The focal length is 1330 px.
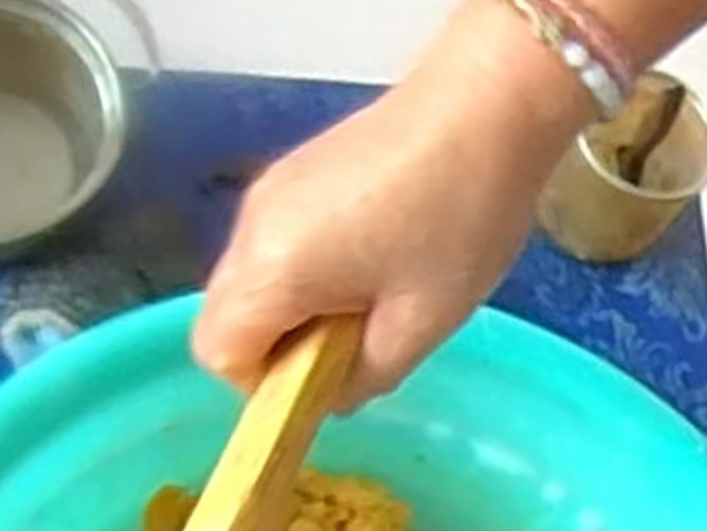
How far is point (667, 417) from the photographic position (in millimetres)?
598

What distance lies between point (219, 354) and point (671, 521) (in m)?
0.294

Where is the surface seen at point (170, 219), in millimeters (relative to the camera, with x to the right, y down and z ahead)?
(-102, -26, 739)

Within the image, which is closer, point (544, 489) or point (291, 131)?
point (544, 489)

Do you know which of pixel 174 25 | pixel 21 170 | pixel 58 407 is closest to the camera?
pixel 58 407

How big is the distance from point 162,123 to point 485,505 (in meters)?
0.280

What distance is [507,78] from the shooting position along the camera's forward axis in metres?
0.377

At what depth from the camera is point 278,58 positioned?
1606 millimetres

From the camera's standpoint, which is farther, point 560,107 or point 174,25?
point 174,25

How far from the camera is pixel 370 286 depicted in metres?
0.378

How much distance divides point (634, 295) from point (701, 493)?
8.34 inches

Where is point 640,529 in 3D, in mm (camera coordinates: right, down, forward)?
(131, 122, 628)

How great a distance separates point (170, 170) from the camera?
29.96 inches

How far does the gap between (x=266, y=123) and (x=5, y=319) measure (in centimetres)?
20.0

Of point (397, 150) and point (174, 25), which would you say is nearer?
point (397, 150)

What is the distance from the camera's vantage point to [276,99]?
0.805 meters

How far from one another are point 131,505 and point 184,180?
20.4cm

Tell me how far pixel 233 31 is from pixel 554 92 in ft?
4.154

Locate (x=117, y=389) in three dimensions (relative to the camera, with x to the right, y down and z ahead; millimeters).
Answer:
(-101, 53, 566)

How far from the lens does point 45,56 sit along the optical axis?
75.9 cm

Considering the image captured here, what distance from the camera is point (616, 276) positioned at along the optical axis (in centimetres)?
79.5

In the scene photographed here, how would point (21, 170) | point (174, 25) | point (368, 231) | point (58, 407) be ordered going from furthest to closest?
point (174, 25)
point (21, 170)
point (58, 407)
point (368, 231)

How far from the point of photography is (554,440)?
63.7 centimetres
